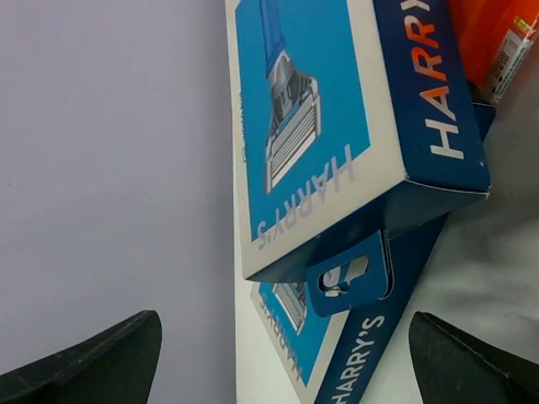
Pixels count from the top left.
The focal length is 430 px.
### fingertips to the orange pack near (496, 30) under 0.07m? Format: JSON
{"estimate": false}

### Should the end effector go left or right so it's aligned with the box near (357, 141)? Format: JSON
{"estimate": "right"}

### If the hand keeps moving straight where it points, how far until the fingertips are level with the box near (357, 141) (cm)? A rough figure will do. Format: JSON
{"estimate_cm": 3}

